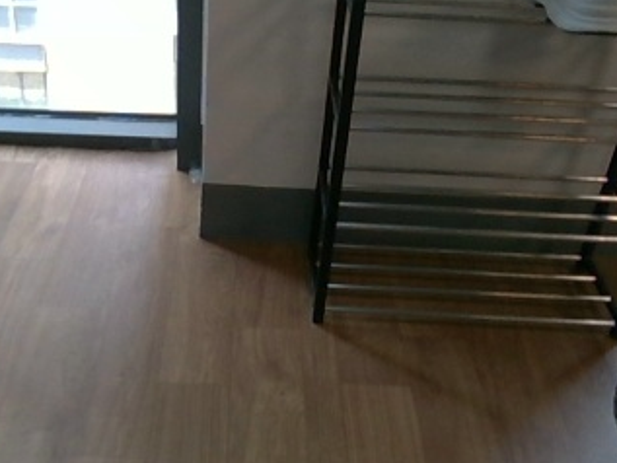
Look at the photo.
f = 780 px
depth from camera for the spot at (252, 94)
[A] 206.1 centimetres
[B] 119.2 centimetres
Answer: B
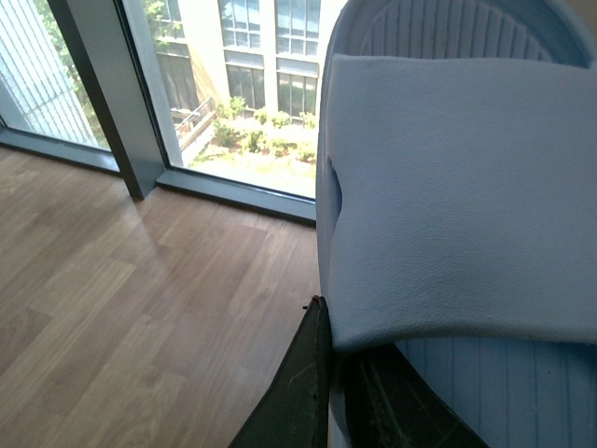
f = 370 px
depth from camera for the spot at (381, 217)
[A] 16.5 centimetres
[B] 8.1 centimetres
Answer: B
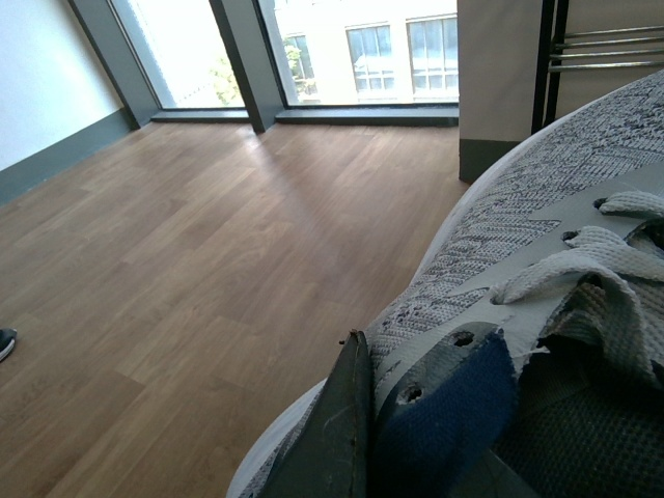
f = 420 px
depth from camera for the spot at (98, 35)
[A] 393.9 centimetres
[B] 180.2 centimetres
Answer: B
